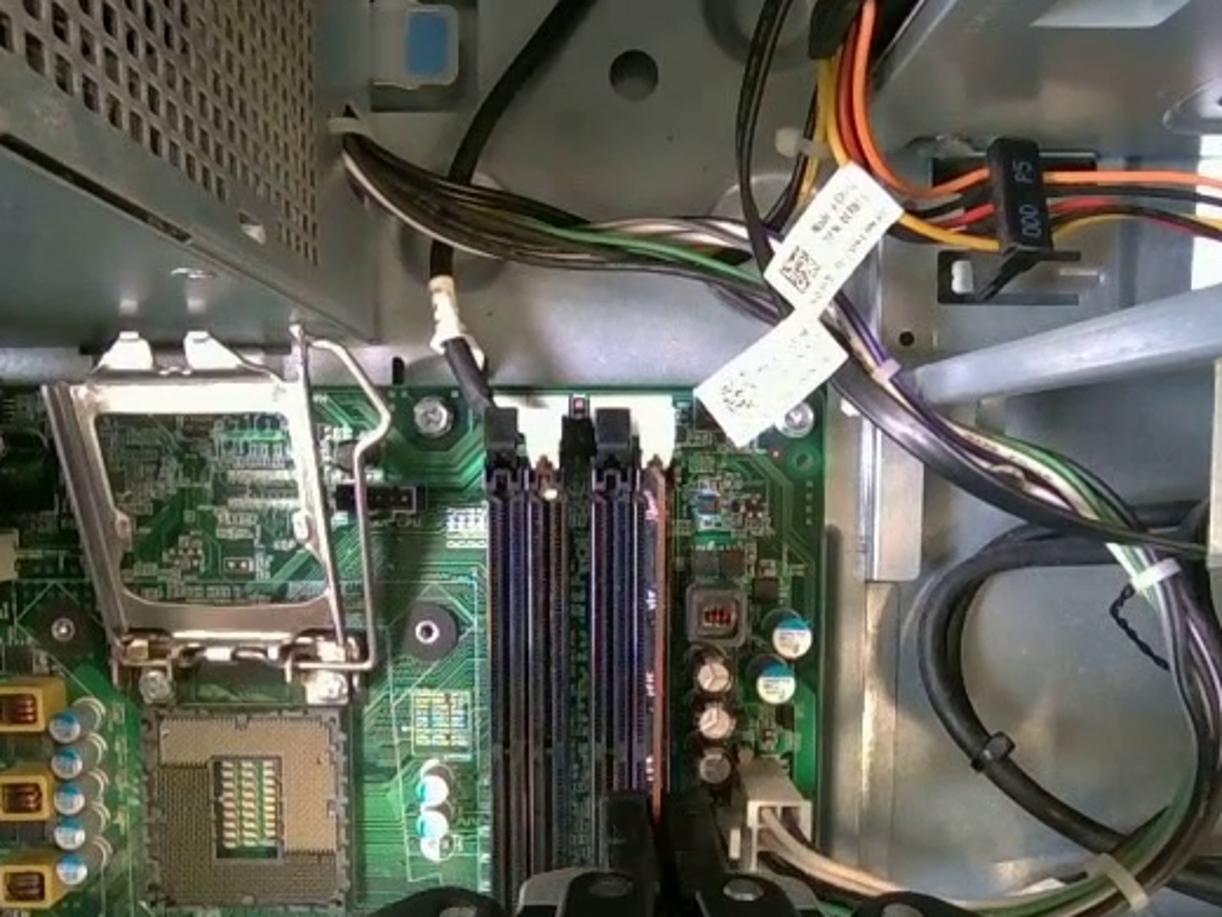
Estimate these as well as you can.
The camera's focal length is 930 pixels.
The open processor socket at column 240, row 807 — depth?
Answer:
Roughly 0.192 m
is the open processor socket at column 240, row 807 thinner than 0.022 m across
Answer yes or no.
Answer:
No
